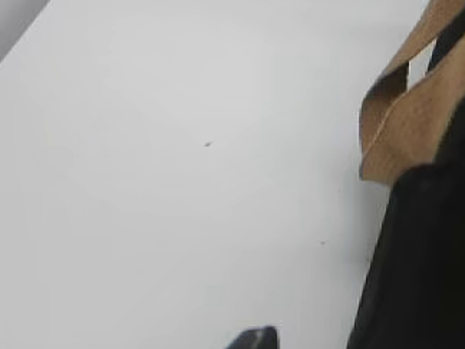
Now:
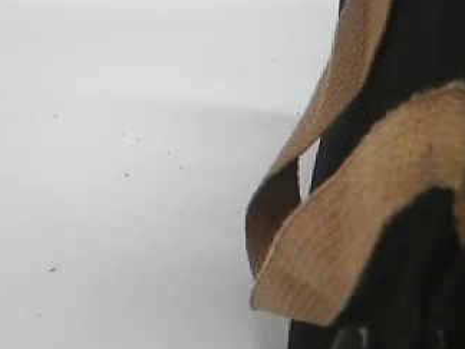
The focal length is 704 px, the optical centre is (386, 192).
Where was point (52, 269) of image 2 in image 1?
[211, 145]
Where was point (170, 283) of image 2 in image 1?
[301, 164]
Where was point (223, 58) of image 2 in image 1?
out of view
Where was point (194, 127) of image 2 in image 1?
[328, 37]
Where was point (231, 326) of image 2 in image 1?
[347, 202]
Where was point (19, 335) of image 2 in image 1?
[186, 193]
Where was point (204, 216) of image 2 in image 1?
[331, 112]
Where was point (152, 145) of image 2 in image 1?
[293, 51]
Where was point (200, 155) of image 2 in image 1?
[331, 62]
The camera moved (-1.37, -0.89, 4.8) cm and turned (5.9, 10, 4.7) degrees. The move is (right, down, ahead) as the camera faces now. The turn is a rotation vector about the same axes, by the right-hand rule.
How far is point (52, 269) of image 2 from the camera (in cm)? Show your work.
Same point in image 1: (211, 145)
Lens distortion: small
Without the rotation = (211, 145) rotated by (-5.9, -10, -4.7) degrees = (73, 238)
Shift in y = 238 - 269 = -31 px
Pixels from centre = 238 - 192 = 46 px
Depth = (focal length * move down - pixels from centre * move ahead) / shift = (704 * (-0.89) - 46 * 4.8) / (-31) = (-626.56 - 220.8) / (-31) = -847.36 / (-31) = 27.3 cm
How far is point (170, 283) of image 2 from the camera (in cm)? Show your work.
Same point in image 1: (301, 164)
Lens distortion: small
Without the rotation = (301, 164) rotated by (-5.9, -10, -4.7) degrees = (173, 250)
Shift in y = 250 - 283 = -33 px
Pixels from centre = 250 - 192 = 58 px
Depth = (focal length * move down - pixels from centre * move ahead) / shift = (704 * (-0.89) - 58 * 4.8) / (-33) = (-626.56 - 278.4) / (-33) = -904.96 / (-33) = 27.4 cm
